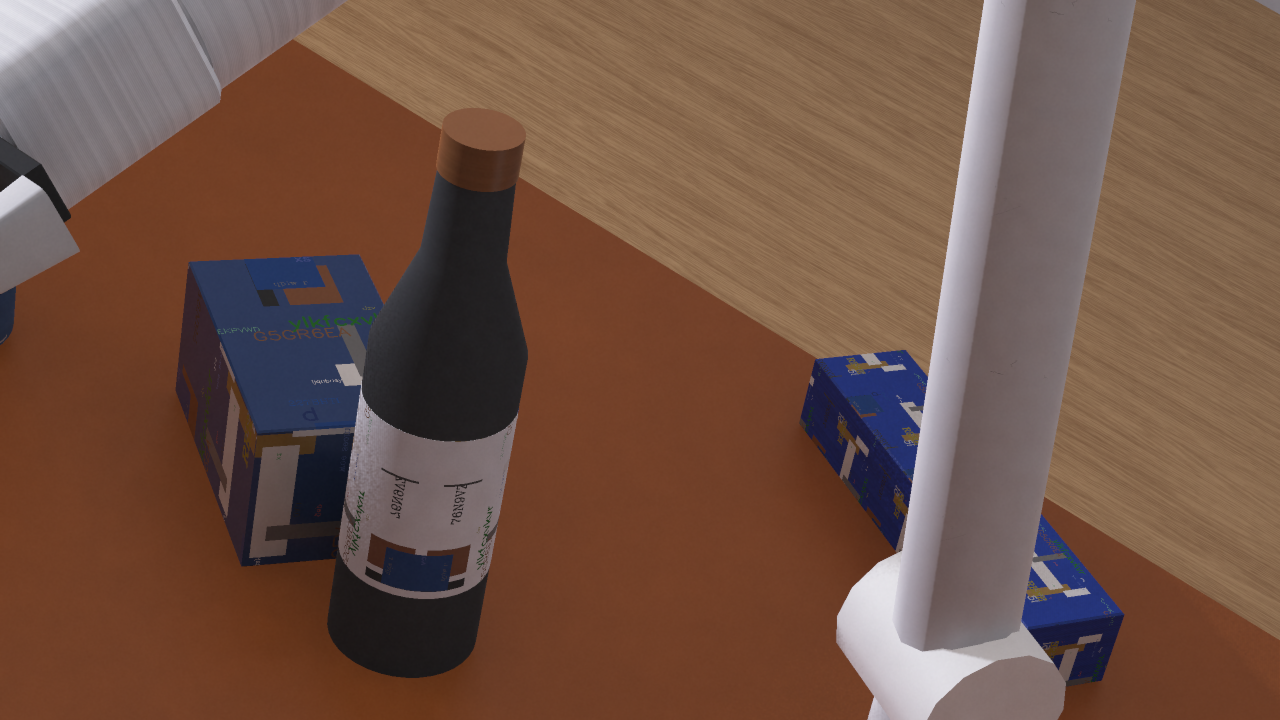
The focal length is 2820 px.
(1) What distance is the bottle at x=436, y=420 from the camera at? Report lengths in centimetres. Answer in JSON.
Solution: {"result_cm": 103.6}
(2) Tell me which of the surface at x=576, y=591 and the surface at x=703, y=207 is more distant from the lens. Answer in JSON.
Solution: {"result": "surface at x=703, y=207"}
(3) Please verify whether the lens is less than 45 centimeters from the surface at x=399, y=518. Answer in JSON.
Solution: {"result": false}
(4) What's the camera depth reading for the box at x=276, y=394? Report lengths in centimetres. Answer in JSON.
Solution: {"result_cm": 112.9}
(5) Need depth of the surface at x=682, y=713 from the camera. Report lengths in centimetres. Answer in JSON.
Solution: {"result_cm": 111.6}
(6) Can you tell how far the surface at x=158, y=545 is from the camera? Report lengths in centimetres. Answer in JSON.
Solution: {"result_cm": 114.6}
